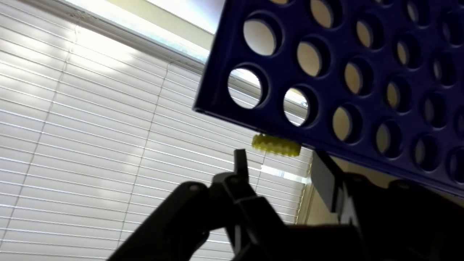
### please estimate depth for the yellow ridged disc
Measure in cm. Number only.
15.8

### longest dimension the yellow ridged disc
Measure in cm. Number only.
2.9

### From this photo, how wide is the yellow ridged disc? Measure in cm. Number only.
1.1

